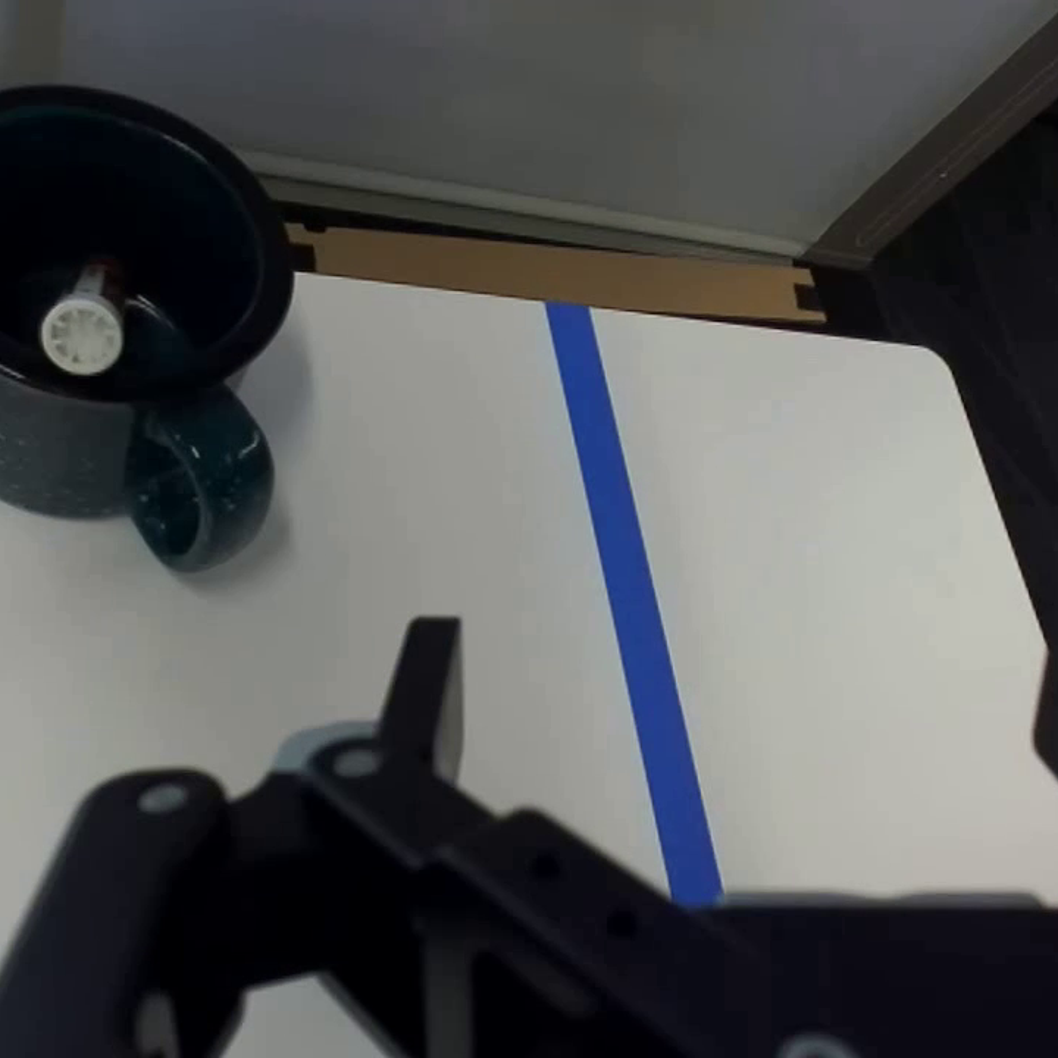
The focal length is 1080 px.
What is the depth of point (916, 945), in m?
0.09
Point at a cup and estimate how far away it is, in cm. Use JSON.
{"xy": [34, 438], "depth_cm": 30.3}
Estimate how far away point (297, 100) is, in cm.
129.7
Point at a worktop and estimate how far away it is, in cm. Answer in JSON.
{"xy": [420, 485], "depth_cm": 42.0}
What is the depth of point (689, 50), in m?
1.35
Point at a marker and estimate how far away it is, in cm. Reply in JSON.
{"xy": [81, 332], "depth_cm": 26.9}
